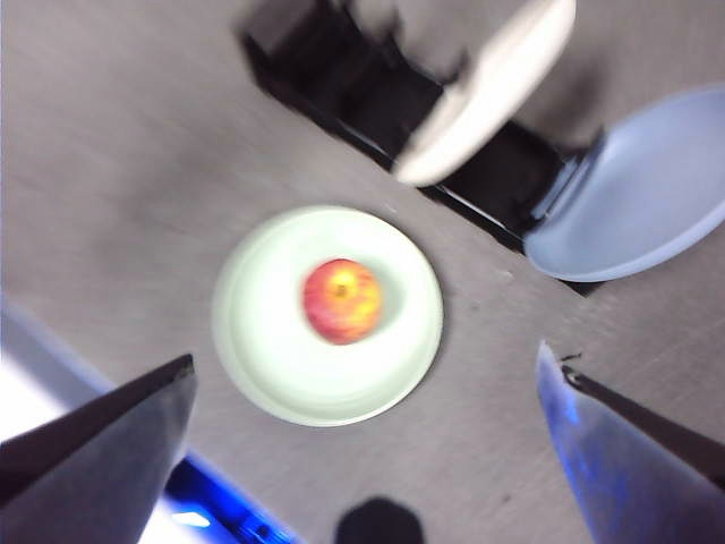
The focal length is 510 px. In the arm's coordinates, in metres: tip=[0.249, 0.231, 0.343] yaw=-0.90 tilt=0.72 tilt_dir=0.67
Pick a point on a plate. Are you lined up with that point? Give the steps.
Plate: pixel (261, 329)
Going straight down, the gripper lands at: (363, 431)
Error right in the image: about -0.095 m
Error up in the image: about 0.087 m
Image right, in the arm's axes = (cos(yaw), sin(yaw)) = (cos(-0.90), sin(-0.90)) = (0.622, -0.783)
Image up, in the arm's axes = (-sin(yaw), cos(yaw)) = (0.783, 0.622)
Move = error right * image right + error up * image up = -0.095 * (0.622, -0.783) + 0.087 * (0.783, 0.622) = (0.009, 0.128) m
Goal = tip + move = (0.249, 0.231) + (0.009, 0.128) = (0.258, 0.359) m
Distance to move = sqrt(0.009^2 + 0.128^2) = 0.128 m
Lined up (within 0.02 m)? 0.128 >= 0.02, so no
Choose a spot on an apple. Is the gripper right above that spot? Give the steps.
Apple: pixel (341, 300)
Going straight down, the gripper lands at: (363, 431)
Error right in the image: about -0.020 m
Error up in the image: about 0.097 m
Image right, in the arm's axes = (cos(yaw), sin(yaw)) = (cos(-0.90), sin(-0.90)) = (0.622, -0.783)
Image up, in the arm's axes = (-sin(yaw), cos(yaw)) = (0.783, 0.622)
Move = error right * image right + error up * image up = -0.020 * (0.622, -0.783) + 0.097 * (0.783, 0.622) = (0.064, 0.076) m
Goal = tip + move = (0.249, 0.231) + (0.064, 0.076) = (0.313, 0.307) m
Distance to move = sqrt(0.064^2 + 0.076^2) = 0.099 m
Lined up (within 0.02 m)? 0.099 >= 0.02, so no
